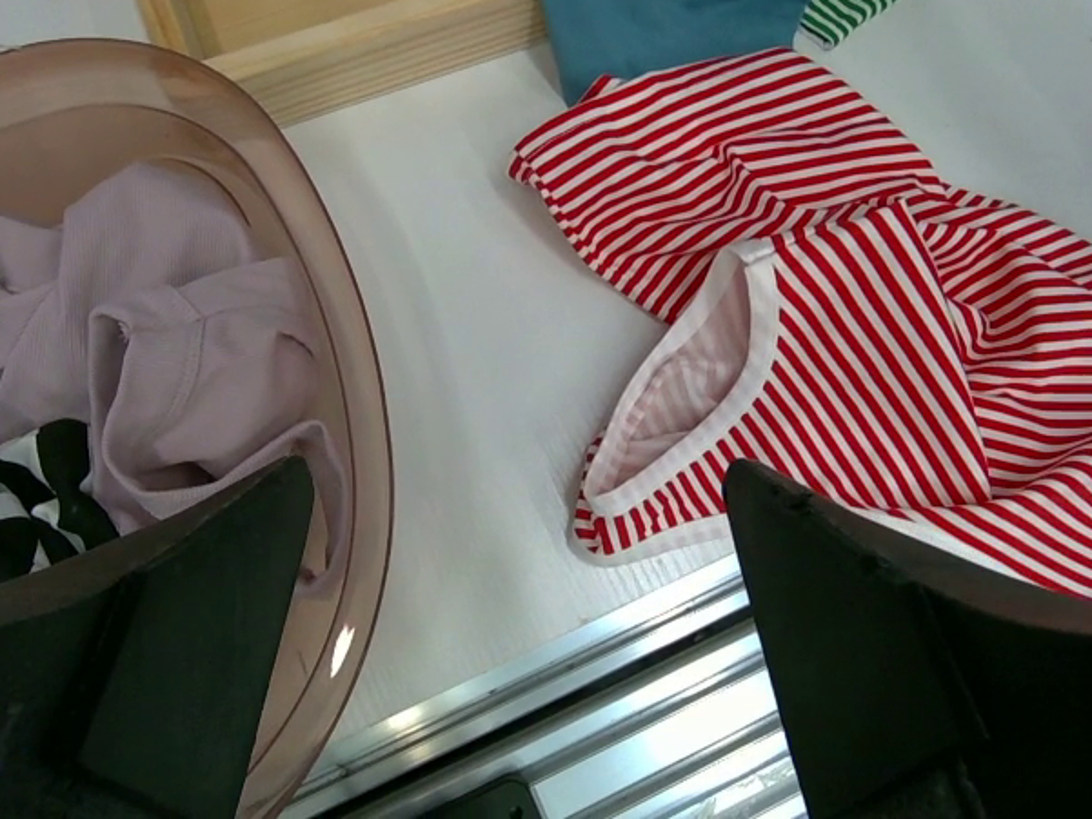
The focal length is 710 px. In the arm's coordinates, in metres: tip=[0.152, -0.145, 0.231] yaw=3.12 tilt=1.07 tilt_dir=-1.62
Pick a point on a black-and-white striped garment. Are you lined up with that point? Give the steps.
Black-and-white striped garment: pixel (24, 511)
Where the gripper would land if lowered vertically: (505, 516)
Error right in the image ≈ -0.191 m
Error up in the image ≈ -0.005 m
Image right, in the arm's axes = (cos(yaw), sin(yaw)) = (cos(3.12), sin(3.12)) = (-1.000, 0.022)
Image up, in the arm's axes = (-sin(yaw), cos(yaw)) = (-0.022, -1.000)
Move = error right * image right + error up * image up = -0.191 * (-1.000, 0.022) + (-0.005) * (-0.022, -1.000) = (0.191, 0.001) m
Target = tip + move = (0.152, -0.145) + (0.191, 0.001) = (0.343, -0.144) m
Length of the move = sqrt(0.191^2 + 0.001^2) = 0.191 m
Lined up (within 0.02 m)? 0.191 >= 0.02, so no
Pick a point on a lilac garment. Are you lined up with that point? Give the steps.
Lilac garment: pixel (137, 320)
Where the gripper would land if lowered vertically: (505, 516)
Error right in the image ≈ -0.140 m
Error up in the image ≈ 0.065 m
Image right, in the arm's axes = (cos(yaw), sin(yaw)) = (cos(3.12), sin(3.12)) = (-1.000, 0.022)
Image up, in the arm's axes = (-sin(yaw), cos(yaw)) = (-0.022, -1.000)
Move = error right * image right + error up * image up = -0.140 * (-1.000, 0.022) + 0.065 * (-0.022, -1.000) = (0.139, -0.068) m
Target = tip + move = (0.152, -0.145) + (0.139, -0.068) = (0.291, -0.213) m
Length of the move = sqrt(0.139^2 + (-0.068)^2) = 0.155 m
Lined up (within 0.02 m)? 0.155 >= 0.02, so no
